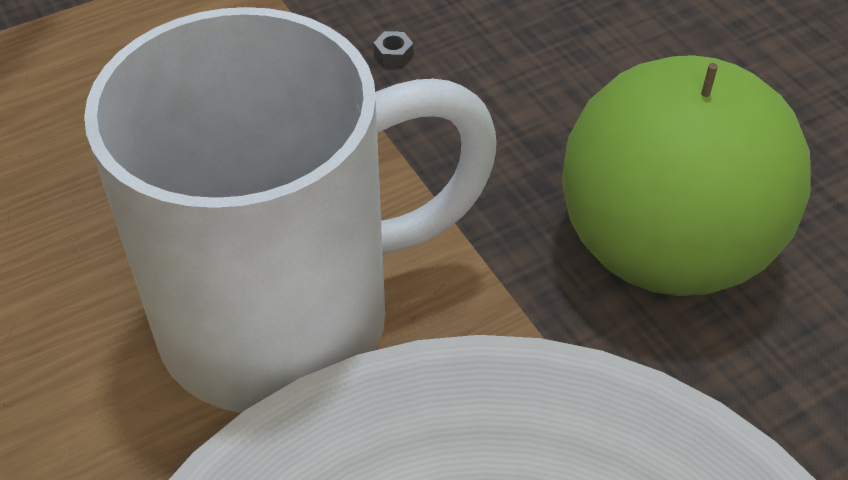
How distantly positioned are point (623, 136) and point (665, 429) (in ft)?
0.265

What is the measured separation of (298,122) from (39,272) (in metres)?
0.102

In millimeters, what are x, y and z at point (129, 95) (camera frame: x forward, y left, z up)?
(286, 77, 38)

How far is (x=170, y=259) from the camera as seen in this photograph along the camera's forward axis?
26.6 centimetres

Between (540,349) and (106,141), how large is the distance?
129 mm

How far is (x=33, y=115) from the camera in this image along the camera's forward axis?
15.51 inches

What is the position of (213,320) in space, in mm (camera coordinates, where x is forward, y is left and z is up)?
(281, 54, -21)

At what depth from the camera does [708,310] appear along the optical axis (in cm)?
34.0

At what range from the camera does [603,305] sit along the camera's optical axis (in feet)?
1.119

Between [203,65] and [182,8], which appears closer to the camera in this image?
[203,65]

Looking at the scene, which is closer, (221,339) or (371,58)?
(221,339)

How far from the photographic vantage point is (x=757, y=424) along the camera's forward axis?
1.031ft

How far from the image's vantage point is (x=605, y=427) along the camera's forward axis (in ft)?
0.977

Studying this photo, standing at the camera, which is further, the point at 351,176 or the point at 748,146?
the point at 748,146

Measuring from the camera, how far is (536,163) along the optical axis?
0.380m

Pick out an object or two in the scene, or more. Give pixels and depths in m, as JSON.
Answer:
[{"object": "mug", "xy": [282, 248], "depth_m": 0.262}]

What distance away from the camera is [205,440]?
0.311 metres

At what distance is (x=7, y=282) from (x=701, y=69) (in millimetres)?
222
